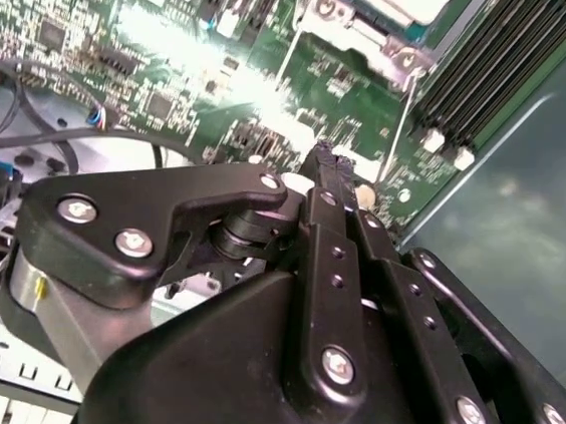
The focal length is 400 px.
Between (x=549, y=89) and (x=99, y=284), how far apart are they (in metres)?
0.216

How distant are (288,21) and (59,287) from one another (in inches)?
6.28

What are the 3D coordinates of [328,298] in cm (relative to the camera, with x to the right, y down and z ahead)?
(0.9, 1.7, 7.7)

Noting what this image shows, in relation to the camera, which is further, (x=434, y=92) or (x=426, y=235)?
(x=426, y=235)

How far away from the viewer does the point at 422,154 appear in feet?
0.728

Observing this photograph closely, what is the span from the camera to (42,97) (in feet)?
0.738

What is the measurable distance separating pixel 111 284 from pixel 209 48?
15.7 cm

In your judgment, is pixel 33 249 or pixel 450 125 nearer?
pixel 33 249

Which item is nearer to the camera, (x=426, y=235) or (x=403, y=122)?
(x=403, y=122)

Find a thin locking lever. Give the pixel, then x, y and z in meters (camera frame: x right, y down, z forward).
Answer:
(398, 124), at (0.062, -0.047, 0.212)

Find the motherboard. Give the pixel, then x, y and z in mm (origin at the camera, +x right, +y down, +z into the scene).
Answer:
(174, 85), at (-56, -65, 205)

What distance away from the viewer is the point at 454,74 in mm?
192

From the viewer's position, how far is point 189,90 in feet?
0.677

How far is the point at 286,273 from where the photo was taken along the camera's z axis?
9.1 cm

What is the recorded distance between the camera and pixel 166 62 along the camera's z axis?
0.651 ft

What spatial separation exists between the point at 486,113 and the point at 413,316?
0.159 m

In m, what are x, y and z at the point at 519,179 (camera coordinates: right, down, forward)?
(0.113, -0.015, 0.186)

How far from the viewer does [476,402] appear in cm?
6.8

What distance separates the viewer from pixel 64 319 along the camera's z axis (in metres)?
0.068

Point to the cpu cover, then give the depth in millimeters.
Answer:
(361,37), 181 millimeters
